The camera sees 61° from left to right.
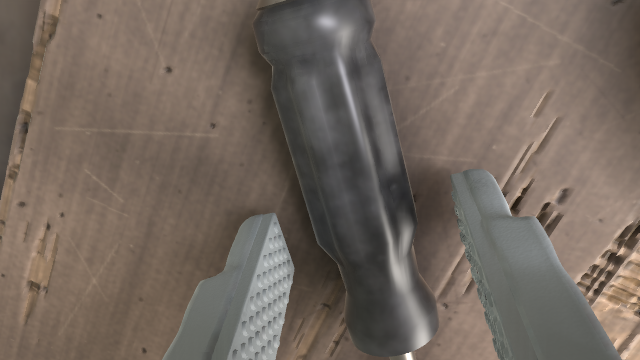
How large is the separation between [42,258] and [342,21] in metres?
0.134

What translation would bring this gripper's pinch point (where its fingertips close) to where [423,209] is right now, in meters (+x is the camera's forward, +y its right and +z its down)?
(0.012, 0.018, -0.003)

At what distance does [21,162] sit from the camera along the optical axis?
0.562ft

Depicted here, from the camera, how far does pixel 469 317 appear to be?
0.175 metres

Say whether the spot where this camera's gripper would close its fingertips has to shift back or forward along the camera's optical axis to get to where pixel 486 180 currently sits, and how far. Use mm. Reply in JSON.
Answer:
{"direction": "back", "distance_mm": 18}

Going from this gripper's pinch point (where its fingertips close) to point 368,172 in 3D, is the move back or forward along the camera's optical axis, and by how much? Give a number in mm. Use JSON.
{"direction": "back", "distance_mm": 21}

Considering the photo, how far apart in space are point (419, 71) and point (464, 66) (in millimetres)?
12

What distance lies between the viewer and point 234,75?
155 mm

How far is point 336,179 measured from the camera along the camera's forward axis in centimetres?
13.2

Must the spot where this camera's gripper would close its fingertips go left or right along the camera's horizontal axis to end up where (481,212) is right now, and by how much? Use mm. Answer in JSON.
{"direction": "right", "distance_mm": 23}

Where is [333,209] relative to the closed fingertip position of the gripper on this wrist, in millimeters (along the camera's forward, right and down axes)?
(-17, -10, -5)

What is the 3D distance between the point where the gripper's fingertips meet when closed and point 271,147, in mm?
37

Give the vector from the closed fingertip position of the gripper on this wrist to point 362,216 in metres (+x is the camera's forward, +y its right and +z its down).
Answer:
(-0.016, -0.003, -0.003)

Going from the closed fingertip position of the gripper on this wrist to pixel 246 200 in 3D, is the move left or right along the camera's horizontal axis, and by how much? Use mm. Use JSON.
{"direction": "left", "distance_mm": 37}

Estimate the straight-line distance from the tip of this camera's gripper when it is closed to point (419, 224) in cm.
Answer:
2.2

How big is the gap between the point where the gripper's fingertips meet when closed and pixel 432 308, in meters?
0.030

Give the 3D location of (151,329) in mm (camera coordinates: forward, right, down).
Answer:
(190, -59, 53)

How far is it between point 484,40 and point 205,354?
0.346ft

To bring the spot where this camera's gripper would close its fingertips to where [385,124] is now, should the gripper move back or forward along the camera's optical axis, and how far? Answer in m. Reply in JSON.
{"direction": "back", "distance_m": 0.019}

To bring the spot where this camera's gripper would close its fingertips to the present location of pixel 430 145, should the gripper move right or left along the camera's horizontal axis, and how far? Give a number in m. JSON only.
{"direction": "right", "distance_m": 0.018}
